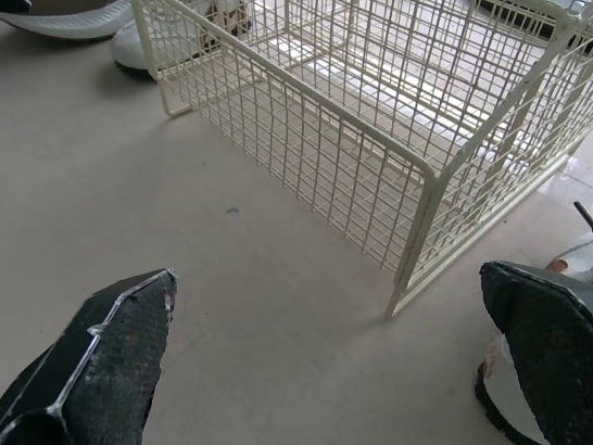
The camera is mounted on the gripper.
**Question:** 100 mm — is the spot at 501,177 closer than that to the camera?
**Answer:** Nope.

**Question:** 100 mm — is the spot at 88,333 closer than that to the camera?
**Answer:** Yep.

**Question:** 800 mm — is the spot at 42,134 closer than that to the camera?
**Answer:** Yep.

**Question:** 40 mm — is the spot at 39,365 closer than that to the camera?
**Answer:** Nope.

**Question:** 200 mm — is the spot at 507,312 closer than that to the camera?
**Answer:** Yep.

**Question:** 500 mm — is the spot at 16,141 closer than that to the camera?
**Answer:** Yep.

